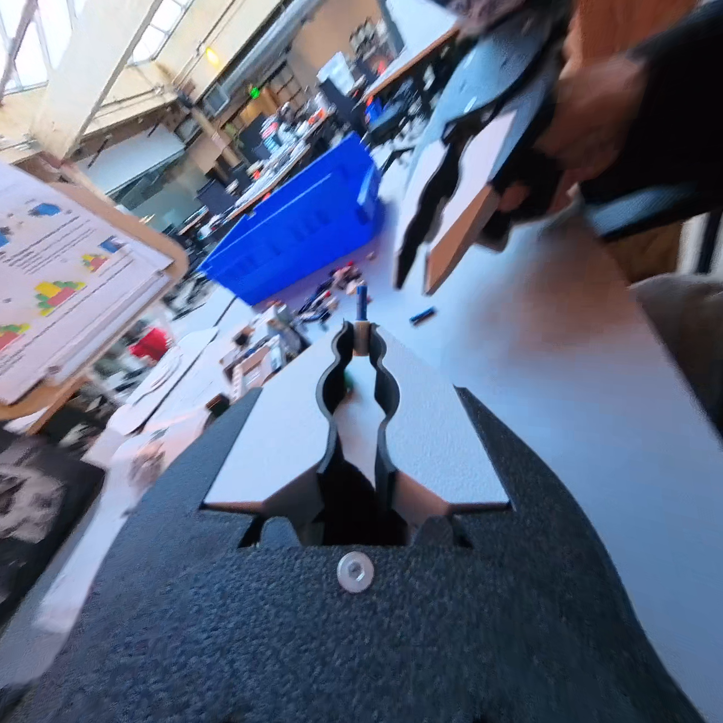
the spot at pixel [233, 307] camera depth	63 cm
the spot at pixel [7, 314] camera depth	40 cm
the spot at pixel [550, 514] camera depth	6 cm
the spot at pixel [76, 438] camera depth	166 cm
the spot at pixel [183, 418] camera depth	36 cm
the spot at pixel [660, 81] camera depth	18 cm
